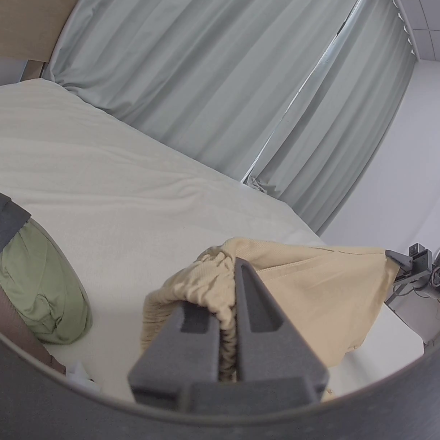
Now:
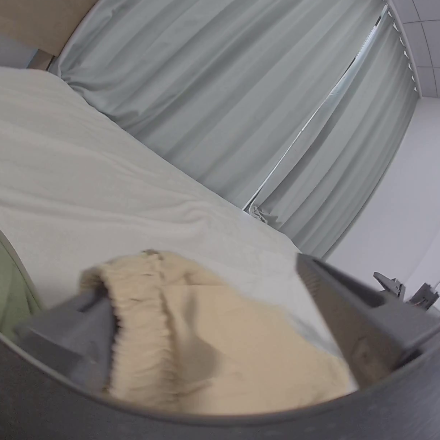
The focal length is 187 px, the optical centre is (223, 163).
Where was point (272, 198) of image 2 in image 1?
[268, 169]
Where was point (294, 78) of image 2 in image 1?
[280, 50]
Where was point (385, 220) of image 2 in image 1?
[384, 185]
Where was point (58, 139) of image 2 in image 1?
[63, 143]
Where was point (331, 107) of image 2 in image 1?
[322, 76]
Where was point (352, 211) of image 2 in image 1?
[351, 176]
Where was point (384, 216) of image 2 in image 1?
[384, 181]
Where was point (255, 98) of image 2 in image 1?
[241, 74]
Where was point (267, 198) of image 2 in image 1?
[264, 169]
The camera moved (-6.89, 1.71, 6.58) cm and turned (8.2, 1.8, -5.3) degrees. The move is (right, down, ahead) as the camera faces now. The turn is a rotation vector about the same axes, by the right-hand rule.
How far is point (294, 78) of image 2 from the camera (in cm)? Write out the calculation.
Same point in image 1: (280, 50)
Lens distortion: too large to triangulate
Depth ≈ 110.6 cm
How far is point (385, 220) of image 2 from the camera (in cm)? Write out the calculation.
Same point in image 1: (384, 185)
Lens distortion: too large to triangulate
Depth ≈ 155.3 cm
